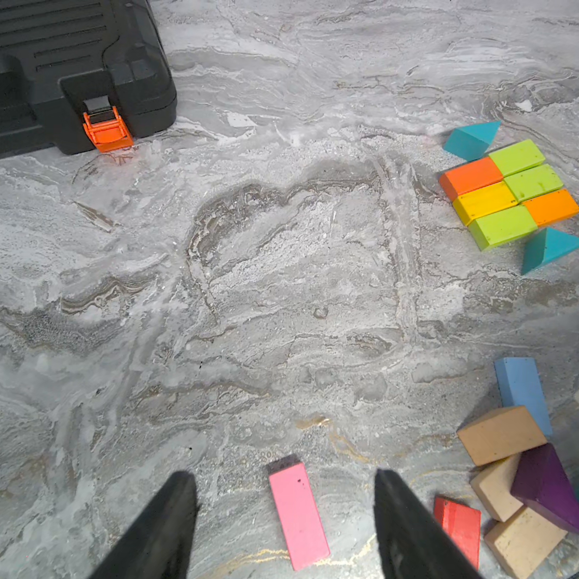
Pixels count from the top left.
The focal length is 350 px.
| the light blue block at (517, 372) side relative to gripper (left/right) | right |
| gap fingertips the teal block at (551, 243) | 361 millimeters |
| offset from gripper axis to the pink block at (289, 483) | 2 millimeters right, then 151 millimeters down |
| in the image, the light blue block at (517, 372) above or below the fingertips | above |
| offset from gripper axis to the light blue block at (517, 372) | 200 millimeters right, then 105 millimeters down |
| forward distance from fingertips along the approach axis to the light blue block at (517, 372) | 178 millimeters |
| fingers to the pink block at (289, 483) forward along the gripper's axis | 113 millimeters |
